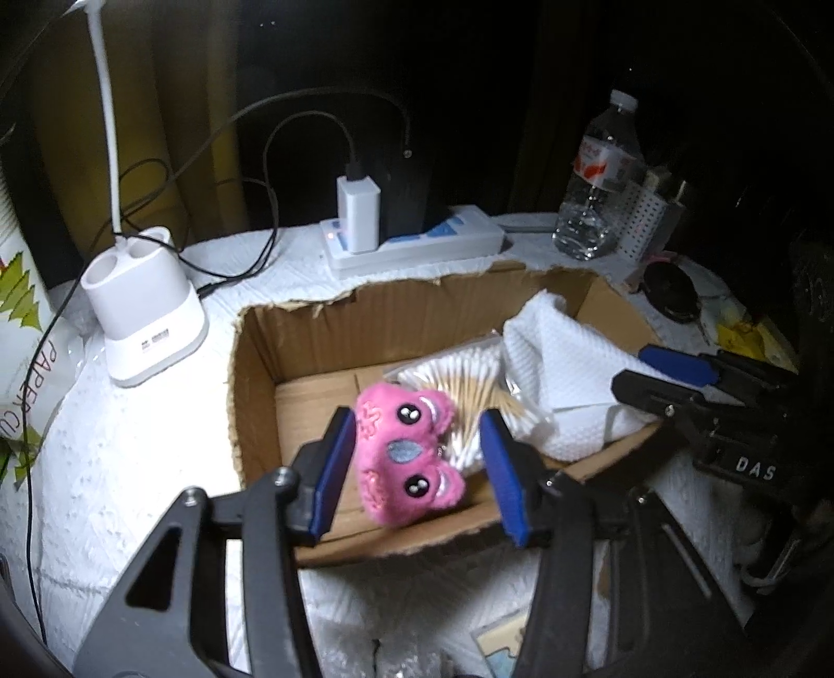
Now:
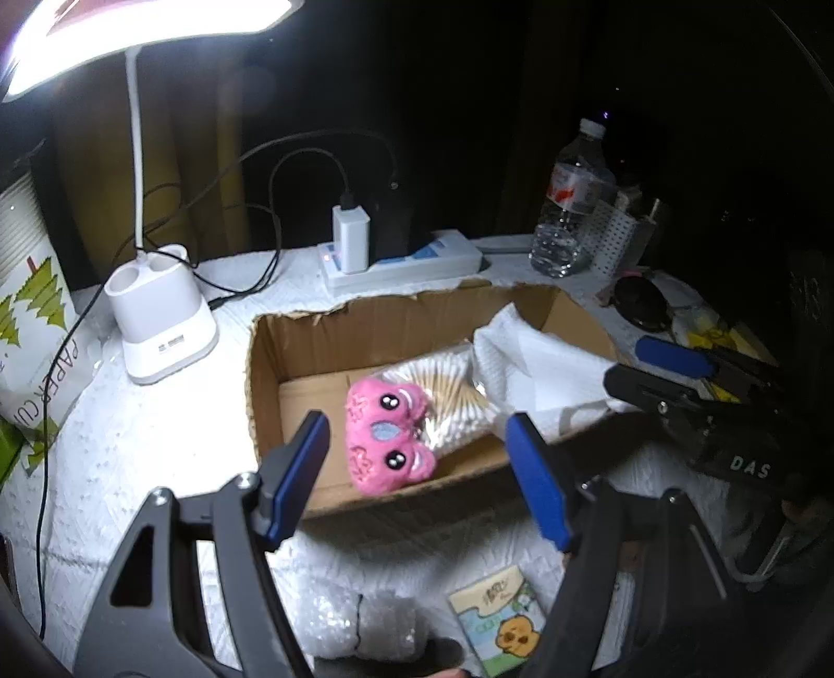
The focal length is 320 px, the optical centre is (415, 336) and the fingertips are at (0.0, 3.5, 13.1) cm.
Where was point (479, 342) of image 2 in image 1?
[510, 335]
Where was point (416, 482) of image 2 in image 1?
[441, 511]
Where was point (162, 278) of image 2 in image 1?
[142, 266]
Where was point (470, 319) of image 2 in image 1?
[500, 308]
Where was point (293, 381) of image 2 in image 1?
[291, 383]
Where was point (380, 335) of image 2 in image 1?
[395, 326]
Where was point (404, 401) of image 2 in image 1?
[426, 412]
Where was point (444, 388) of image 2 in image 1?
[472, 393]
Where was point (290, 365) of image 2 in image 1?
[287, 364]
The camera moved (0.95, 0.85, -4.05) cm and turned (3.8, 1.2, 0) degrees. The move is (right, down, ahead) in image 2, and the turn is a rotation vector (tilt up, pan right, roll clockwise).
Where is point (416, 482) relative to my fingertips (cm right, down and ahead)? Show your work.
Match in image 1: (441, 511)
Lens distortion: too large to triangulate
Depth ≈ 17.7 cm
Right of the camera ≈ 0.1 cm
Down from the camera ≈ 8.7 cm
Offset = (right, down, depth) − fingertips = (0.1, 8.7, 17.7) − (0.0, 3.5, 13.1) = (0.1, 5.2, 4.6) cm
Would closing now pinch that exact spot? no
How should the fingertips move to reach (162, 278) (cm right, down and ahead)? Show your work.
Match in image 1: (142, 266)
Lens distortion: too large to triangulate
Depth ≈ 21.1 cm
Right of the camera ≈ -22.1 cm
Down from the camera ≈ -5.0 cm
Offset = (right, down, depth) − fingertips = (-22.1, -5.0, 21.1) − (0.0, 3.5, 13.1) = (-22.1, -8.5, 8.0) cm
Would closing now pinch that exact spot? no
